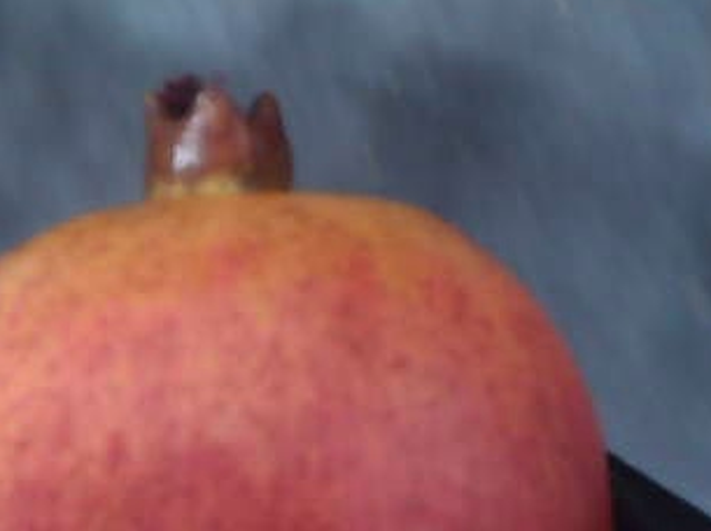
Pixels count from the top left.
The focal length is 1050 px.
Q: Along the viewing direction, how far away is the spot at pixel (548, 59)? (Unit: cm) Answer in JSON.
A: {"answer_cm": 14.4}
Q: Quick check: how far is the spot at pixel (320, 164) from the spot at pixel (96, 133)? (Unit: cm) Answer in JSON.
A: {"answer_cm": 3.3}
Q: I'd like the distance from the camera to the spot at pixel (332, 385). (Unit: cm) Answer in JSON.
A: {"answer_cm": 8.4}
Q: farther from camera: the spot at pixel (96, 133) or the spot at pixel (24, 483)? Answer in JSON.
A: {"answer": "spot at pixel (96, 133)"}
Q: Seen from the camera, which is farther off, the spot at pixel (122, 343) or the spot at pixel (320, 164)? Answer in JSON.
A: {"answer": "spot at pixel (320, 164)"}
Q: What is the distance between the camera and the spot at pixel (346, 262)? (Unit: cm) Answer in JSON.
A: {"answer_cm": 9.0}
